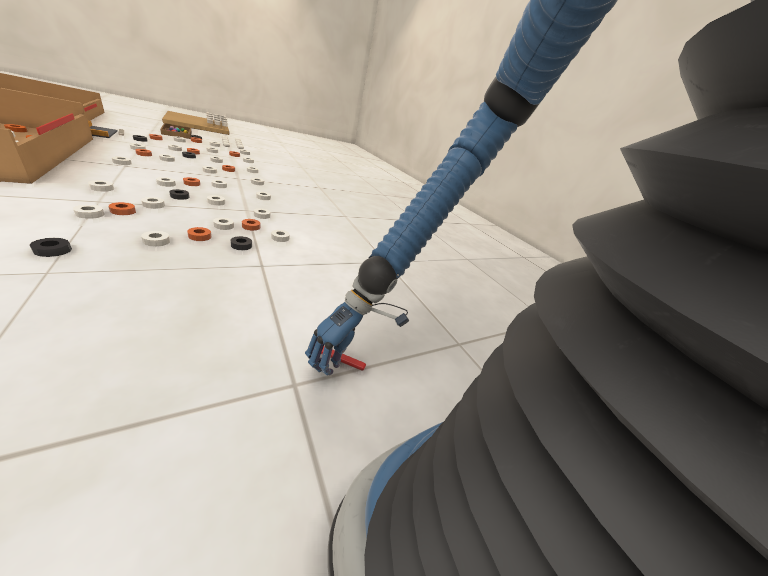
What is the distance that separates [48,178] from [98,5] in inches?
115.31

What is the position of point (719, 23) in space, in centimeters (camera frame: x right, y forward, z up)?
(9.4, 7.6, 7.4)

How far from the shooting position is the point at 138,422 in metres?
0.468

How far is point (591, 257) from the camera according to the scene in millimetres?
103

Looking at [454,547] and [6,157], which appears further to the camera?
[6,157]

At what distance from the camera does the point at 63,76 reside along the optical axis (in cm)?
266.6

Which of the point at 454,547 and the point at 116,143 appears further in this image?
the point at 116,143

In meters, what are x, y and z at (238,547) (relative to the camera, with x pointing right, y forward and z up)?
(-0.200, 0.374, -0.357)

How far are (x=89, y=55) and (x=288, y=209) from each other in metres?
3.274

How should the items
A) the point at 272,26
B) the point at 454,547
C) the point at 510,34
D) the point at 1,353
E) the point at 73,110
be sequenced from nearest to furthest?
1. the point at 454,547
2. the point at 1,353
3. the point at 73,110
4. the point at 510,34
5. the point at 272,26

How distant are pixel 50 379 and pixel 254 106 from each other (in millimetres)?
3994

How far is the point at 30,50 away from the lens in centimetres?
250.1

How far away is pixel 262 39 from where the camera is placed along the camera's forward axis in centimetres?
313.8

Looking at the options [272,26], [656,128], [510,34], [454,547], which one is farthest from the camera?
[272,26]

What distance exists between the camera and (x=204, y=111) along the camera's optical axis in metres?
3.269

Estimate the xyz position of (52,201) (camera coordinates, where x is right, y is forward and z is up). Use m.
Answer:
(-1.165, 0.957, 0.304)

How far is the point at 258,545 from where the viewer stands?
0.381 m

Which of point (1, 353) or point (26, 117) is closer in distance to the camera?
point (1, 353)

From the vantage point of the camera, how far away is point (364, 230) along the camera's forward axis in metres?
1.430

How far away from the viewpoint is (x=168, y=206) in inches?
44.52

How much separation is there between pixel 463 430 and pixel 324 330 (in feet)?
1.392

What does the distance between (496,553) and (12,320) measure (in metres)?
0.933

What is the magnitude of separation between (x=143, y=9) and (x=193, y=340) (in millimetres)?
3965
